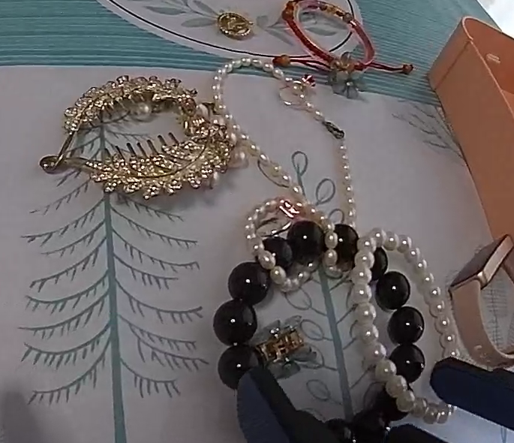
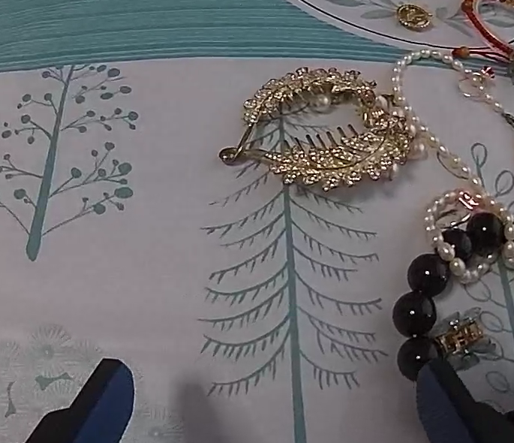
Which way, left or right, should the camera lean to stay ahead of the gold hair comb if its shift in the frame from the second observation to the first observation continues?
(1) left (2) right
(1) left
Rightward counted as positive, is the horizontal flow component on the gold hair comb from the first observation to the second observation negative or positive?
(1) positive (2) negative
(1) positive
